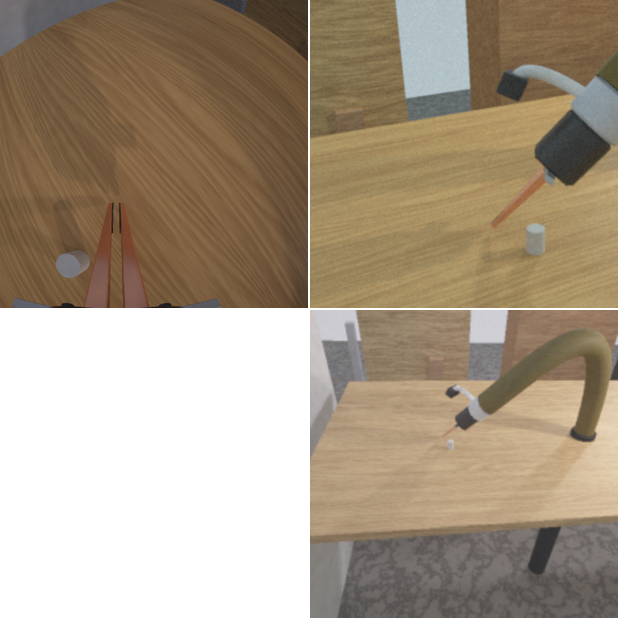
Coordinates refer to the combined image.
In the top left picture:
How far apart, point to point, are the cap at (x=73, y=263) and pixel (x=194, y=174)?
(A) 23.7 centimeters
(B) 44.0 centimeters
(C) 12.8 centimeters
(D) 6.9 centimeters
(C) 12.8 centimeters

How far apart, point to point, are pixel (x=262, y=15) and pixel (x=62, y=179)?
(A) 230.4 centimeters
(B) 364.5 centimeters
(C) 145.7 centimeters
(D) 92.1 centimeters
(C) 145.7 centimeters

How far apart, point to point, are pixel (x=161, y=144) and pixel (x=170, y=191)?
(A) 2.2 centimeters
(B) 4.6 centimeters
(B) 4.6 centimeters

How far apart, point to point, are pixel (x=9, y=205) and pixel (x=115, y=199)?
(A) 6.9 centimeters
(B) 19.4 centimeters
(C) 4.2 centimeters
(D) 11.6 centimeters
(D) 11.6 centimeters

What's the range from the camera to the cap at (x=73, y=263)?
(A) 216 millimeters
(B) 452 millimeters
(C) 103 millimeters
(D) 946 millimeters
(C) 103 millimeters

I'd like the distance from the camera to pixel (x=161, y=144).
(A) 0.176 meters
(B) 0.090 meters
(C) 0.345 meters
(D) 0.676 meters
(A) 0.176 meters

